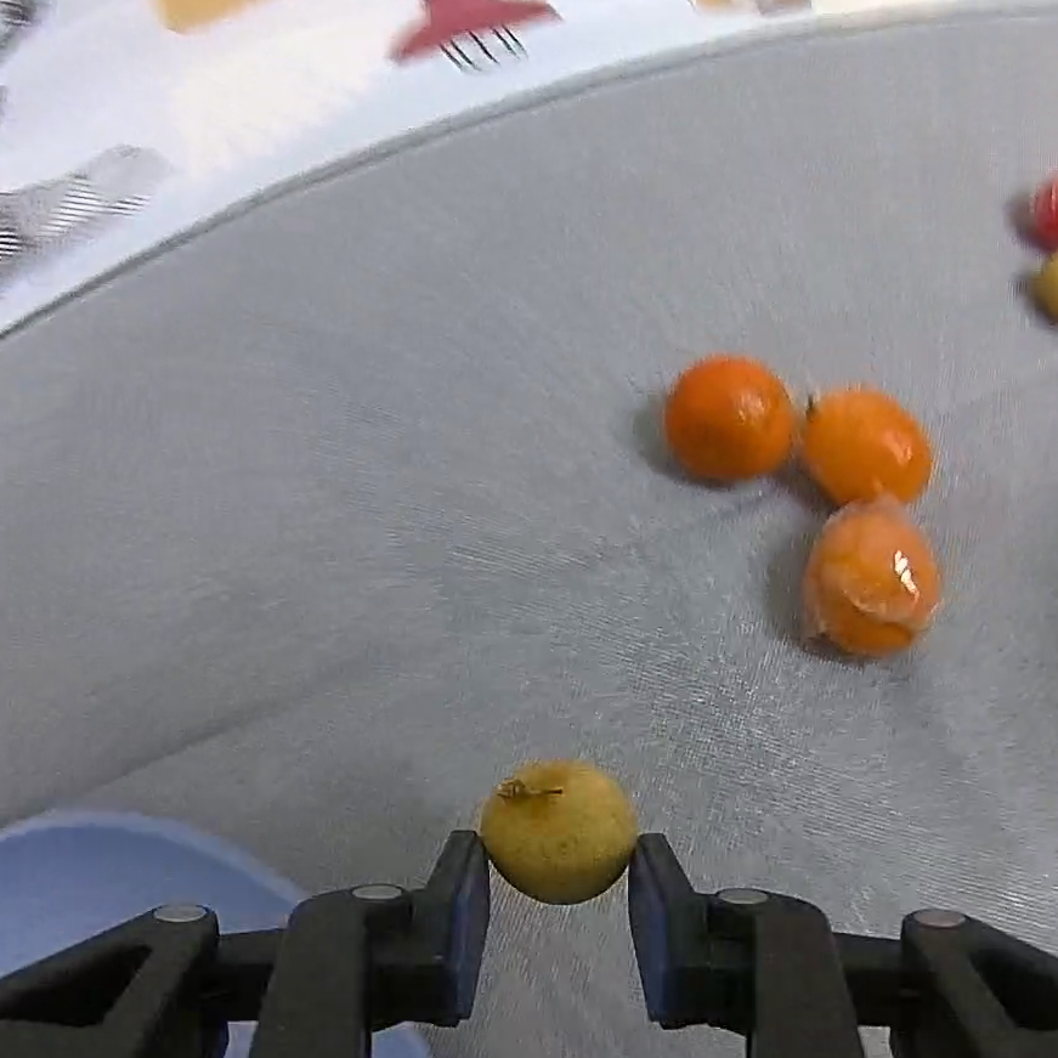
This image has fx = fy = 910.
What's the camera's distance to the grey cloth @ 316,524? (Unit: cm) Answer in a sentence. Measured from the camera, the grey cloth @ 316,524 is 28.1 centimetres away.
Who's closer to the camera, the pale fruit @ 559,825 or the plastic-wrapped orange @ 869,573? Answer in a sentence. Checking the pale fruit @ 559,825 against the plastic-wrapped orange @ 869,573, the one with less depth is the pale fruit.
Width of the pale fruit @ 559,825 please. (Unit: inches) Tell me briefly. The pale fruit @ 559,825 measures 0.9 inches across.
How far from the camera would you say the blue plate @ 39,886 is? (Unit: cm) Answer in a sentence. The blue plate @ 39,886 lies at roughly 23.0 centimetres from the camera.
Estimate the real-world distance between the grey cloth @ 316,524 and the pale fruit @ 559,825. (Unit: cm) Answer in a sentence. Measured in 3D, the distance from the grey cloth @ 316,524 to the pale fruit @ 559,825 is 17.5 centimetres.
